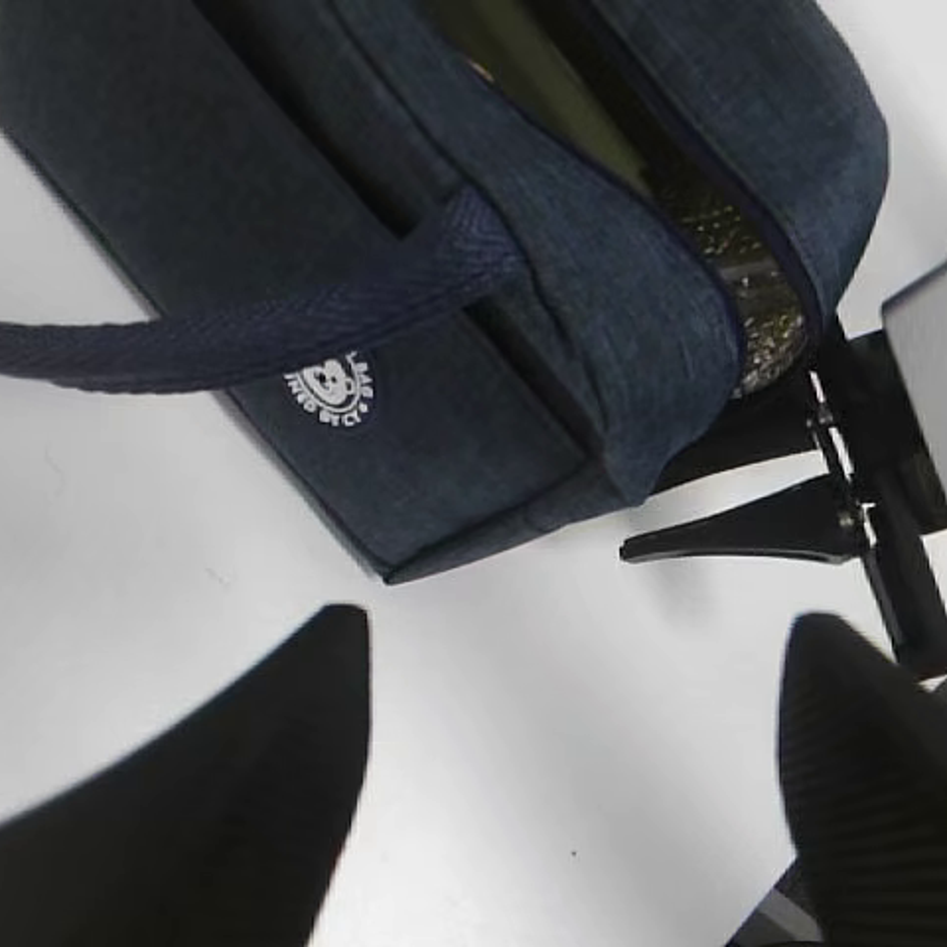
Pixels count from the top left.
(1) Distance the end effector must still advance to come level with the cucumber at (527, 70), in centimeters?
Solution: 22.6 cm
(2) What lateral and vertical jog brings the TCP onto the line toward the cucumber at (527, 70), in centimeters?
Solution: left: 1.6 cm / up: 7.2 cm
